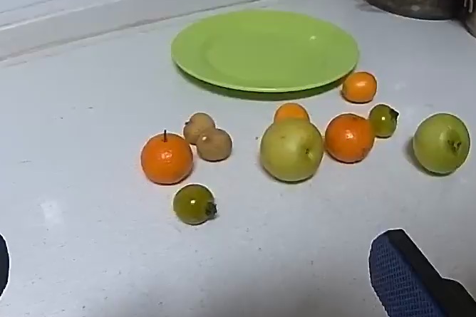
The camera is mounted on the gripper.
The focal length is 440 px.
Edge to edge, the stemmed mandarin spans 41mm.
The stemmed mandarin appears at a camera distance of 331mm.
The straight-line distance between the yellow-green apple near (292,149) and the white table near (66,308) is 192mm.
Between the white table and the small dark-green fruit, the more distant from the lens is the small dark-green fruit.
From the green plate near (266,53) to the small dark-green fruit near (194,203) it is 274mm.
